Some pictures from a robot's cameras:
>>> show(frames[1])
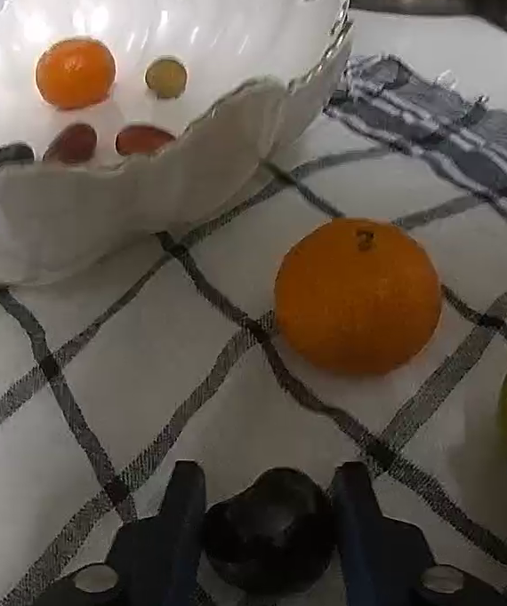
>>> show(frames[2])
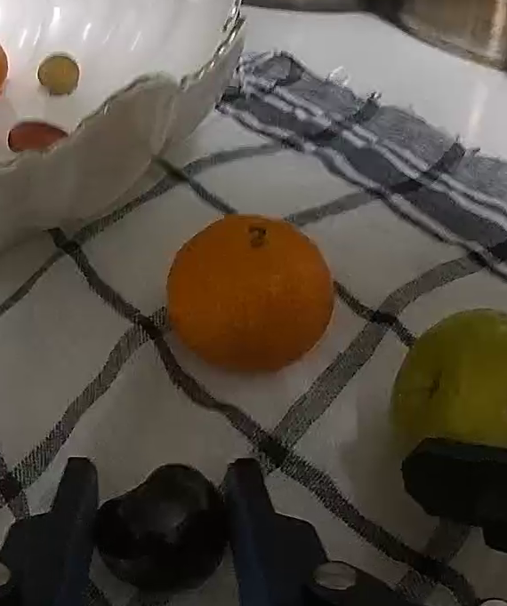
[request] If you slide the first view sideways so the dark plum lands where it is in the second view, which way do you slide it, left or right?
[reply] Left.
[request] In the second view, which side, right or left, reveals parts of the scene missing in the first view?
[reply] Right.
